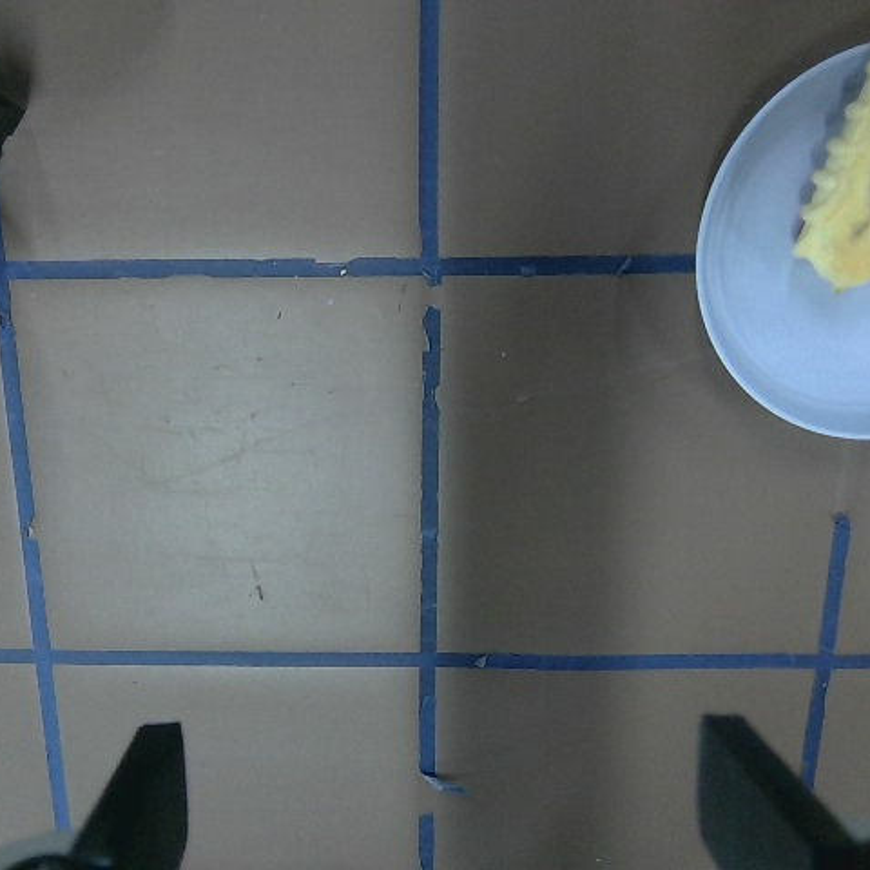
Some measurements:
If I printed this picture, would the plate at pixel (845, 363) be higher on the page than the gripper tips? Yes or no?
Yes.

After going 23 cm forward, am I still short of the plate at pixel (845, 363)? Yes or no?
yes

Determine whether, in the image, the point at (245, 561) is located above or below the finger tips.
In the image, the point at (245, 561) is above the finger tips.

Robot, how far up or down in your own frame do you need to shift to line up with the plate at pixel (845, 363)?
To bring the jaws onto the plate at pixel (845, 363) vertically in the wrist view, the gripper should travel 6.6 cm up.

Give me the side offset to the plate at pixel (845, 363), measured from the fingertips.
Taken left-right from the claw, the plate at pixel (845, 363) is located 25.1 cm right.

